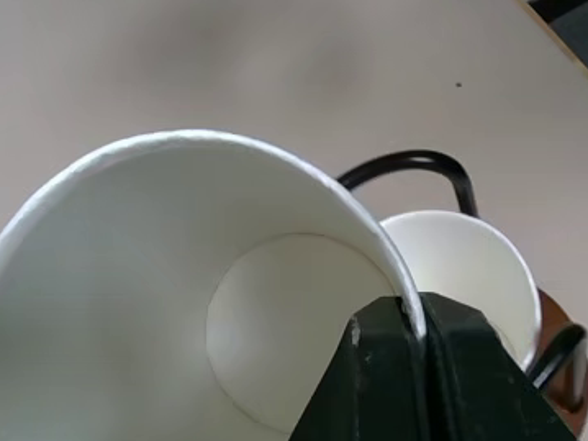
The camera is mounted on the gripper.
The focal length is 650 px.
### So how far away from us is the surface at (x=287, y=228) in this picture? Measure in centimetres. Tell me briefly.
The camera depth at the surface at (x=287, y=228) is 14.8 centimeters.

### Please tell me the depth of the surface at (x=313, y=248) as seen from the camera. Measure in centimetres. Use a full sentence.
The distance from the camera to the surface at (x=313, y=248) is 14.9 centimeters.

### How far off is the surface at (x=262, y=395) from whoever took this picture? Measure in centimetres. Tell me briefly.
The surface at (x=262, y=395) is at a depth of 16.0 centimeters.

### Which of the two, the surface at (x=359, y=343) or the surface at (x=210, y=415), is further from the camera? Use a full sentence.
Of the surface at (x=359, y=343) and the surface at (x=210, y=415), the camera is farther from the surface at (x=210, y=415).

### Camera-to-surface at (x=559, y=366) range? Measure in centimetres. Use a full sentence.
The estimated depth of the surface at (x=559, y=366) from the camera is 16.0 centimeters.

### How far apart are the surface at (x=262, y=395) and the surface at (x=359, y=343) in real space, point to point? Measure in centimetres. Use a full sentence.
The distance separating the surface at (x=262, y=395) and the surface at (x=359, y=343) is roughly 9.1 centimeters.

